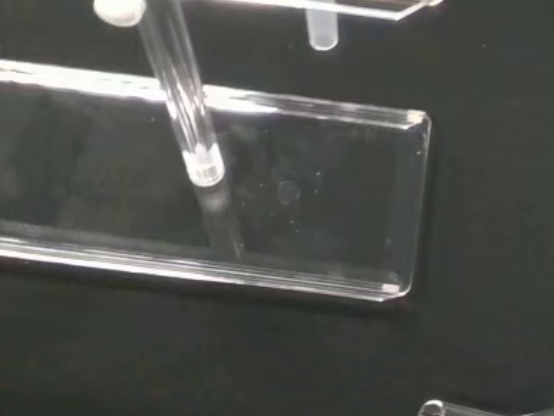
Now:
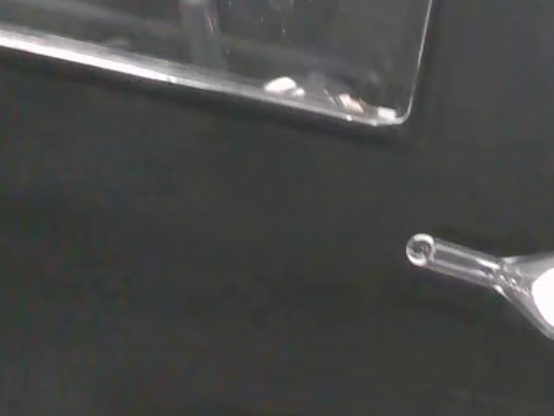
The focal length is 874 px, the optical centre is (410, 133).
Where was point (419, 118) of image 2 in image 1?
[421, 290]
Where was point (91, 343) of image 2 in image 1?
out of view
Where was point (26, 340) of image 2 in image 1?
out of view
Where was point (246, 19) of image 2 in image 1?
[258, 217]
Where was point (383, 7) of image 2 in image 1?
[381, 195]
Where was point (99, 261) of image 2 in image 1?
out of view
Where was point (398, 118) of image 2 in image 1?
[401, 292]
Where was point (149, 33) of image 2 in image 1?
[173, 238]
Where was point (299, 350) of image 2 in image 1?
out of view
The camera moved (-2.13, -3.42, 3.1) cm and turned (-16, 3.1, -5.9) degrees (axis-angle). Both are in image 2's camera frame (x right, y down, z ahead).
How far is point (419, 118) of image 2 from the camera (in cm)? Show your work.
Same point in image 1: (421, 290)
Lens distortion: small
Corrected for the turn = (421, 290) rotated by (16, -3.1, 5.9) degrees = (370, 42)
Disparity in y = 42 - 118 = -76 px
Pixels from centre = 42 - 133 = -91 px
Depth = (focal length * move down - pixels from centre * move ahead) / disparity = (874 * (-3.42) - (-91) * 3.1) / (-76) = (-2989.08 - (-282.1)) / (-76) = -2706.98 / (-76) = 35.6 cm
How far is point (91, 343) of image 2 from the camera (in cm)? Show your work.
Same point in image 1: out of view, so can't triangulate
Estimated depth ~ 31.4 cm
